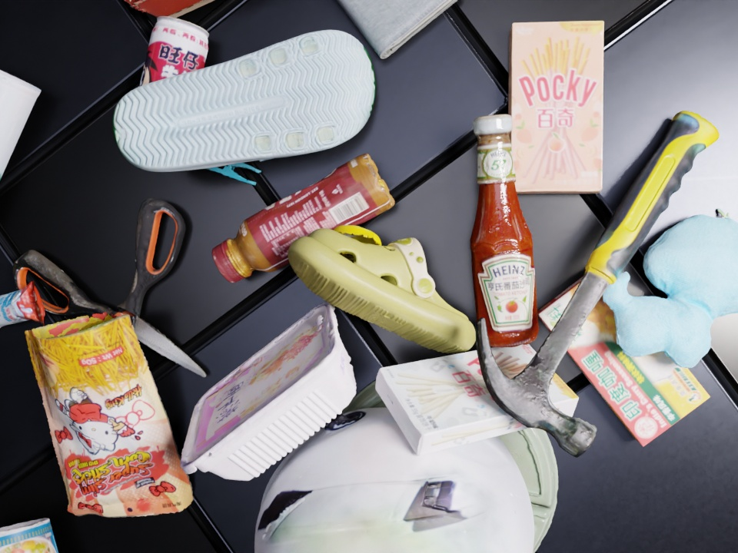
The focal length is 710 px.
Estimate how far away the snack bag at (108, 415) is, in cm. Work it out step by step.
Edge pixels: (85, 315), (134, 516)
Real size across the line of sight ≈ 20.1 cm
Size in the image = √((134 − 85)² + (516 − 315)²) = 207 px
Depth = focal length × real size / size in the image = 710 × 20.1 / 207 = 68.9 cm
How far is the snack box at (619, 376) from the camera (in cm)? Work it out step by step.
Edge pixels: (569, 288), (676, 423)
Real size across the line of sight ≈ 16.1 cm
Size in the image = √((676 − 569)² + (423 − 288)²) = 172 px
Depth = focal length × real size / size in the image = 710 × 16.1 / 172 = 66.5 cm
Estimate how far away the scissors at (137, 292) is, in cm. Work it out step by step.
Edge pixels: (15, 263), (206, 375)
Real size across the line of sight ≈ 22.2 cm
Size in the image = √((206 − 15)² + (375 − 263)²) = 221 px
Depth = focal length × real size / size in the image = 710 × 22.2 / 221 = 71.3 cm
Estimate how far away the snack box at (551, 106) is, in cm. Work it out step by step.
Edge pixels: (557, 21), (557, 193)
Real size across the line of sight ≈ 16.0 cm
Size in the image = 193 − 21 = 172 px
Depth = focal length × real size / size in the image = 710 × 16.0 / 172 = 66.0 cm
